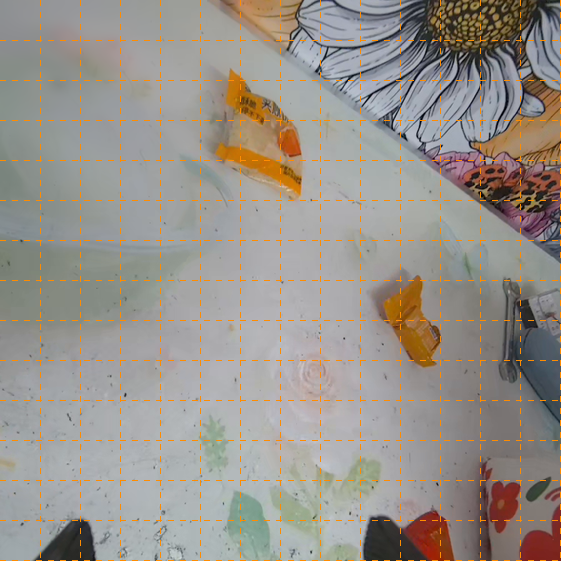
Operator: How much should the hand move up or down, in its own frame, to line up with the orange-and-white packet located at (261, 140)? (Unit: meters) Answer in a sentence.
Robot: According to the wrist camera, the orange-and-white packet located at (261, 140) sits relative to the claw's center line at 0.07 m up.
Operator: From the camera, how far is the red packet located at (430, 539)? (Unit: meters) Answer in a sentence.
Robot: In camera coordinates, the red packet located at (430, 539) has a depth of 0.34 m.
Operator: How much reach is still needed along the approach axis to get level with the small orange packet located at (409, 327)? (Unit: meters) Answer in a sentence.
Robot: Along where the gripper points, the separation between its tips and the small orange packet located at (409, 327) is 0.28 m.
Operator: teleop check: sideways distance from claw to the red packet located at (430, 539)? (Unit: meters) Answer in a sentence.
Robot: I need to move sideways to line up with the red packet located at (430, 539), and the move is 0.18 m right.
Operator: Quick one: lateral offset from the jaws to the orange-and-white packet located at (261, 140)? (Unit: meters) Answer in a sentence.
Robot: Lining my fingers up with the orange-and-white packet located at (261, 140) takes a sideways move of 0.03 m right.
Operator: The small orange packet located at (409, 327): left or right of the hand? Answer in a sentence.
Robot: With the gripper as reference, the small orange packet located at (409, 327) sits to the right.
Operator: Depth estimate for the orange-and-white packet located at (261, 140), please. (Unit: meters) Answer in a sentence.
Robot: The orange-and-white packet located at (261, 140) sits 0.34 m from the camera.
